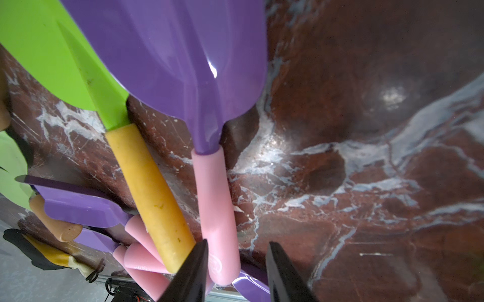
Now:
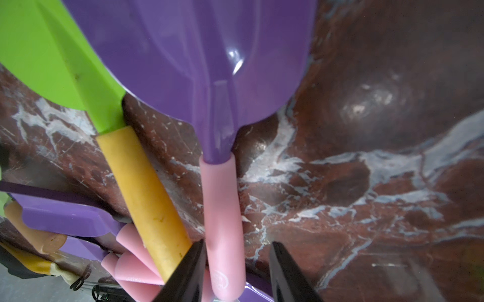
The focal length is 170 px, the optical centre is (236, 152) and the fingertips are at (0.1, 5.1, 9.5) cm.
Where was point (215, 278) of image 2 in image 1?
[210, 262]
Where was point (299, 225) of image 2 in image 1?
[288, 214]
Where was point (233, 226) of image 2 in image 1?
[225, 212]
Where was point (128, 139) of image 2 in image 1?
[132, 135]
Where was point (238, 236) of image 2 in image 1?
[230, 222]
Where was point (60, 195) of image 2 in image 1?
[76, 188]
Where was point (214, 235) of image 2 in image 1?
[207, 221]
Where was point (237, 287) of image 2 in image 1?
[231, 272]
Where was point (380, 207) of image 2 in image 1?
[358, 195]
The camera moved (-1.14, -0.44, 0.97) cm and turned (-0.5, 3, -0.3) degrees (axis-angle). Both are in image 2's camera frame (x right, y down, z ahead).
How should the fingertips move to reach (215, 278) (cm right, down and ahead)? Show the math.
Match in image 1: (210, 262)
Lens distortion: small
Without the rotation = (210, 262) rotated by (0.5, -3, 0.3) degrees = (200, 261)
Shift in y = 261 − 278 = -17 px
Pixels from centre = 261 − 152 = 109 px
Depth = (focal length × move down − pixels from centre × move ahead) / shift = (170 × (-0.44) − 109 × 0.97) / (-17) = (-74.8 − 105.73) / (-17) = -180.53 / (-17) = 10.6 cm
Right of the camera ≈ -1.3 cm
Down from the camera ≈ 7.4 cm
From the fingertips = (right, down, depth) − fingertips = (-1.3, 7.4, 10.6) − (0.1, 5.1, 9.5) = (-1.4, 2.3, 1.1) cm
Is that point where the fingertips would close? no
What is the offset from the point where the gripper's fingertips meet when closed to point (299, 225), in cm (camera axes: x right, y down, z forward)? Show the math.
Match in image 1: (288, 214)
Lens distortion: small
Without the rotation = (288, 214) rotated by (0.5, -3, 0.3) degrees = (278, 212)
Shift in x = 278 − 299 = -21 px
Pixels from centre = 278 − 236 = 42 px
Depth = (focal length × move right − pixels from centre × move ahead) / shift = (170 × (-1.14) − 42 × 0.97) / (-21) = (-193.8 − 40.74) / (-21) = -234.54 / (-21) = 11.2 cm
Right of the camera ≈ 4.2 cm
Down from the camera ≈ 4.5 cm
From the fingertips = (right, down, depth) − fingertips = (4.2, 4.5, 11.2) − (0.1, 5.1, 9.5) = (4.1, -0.6, 1.7) cm
Is that point where the fingertips would close? no
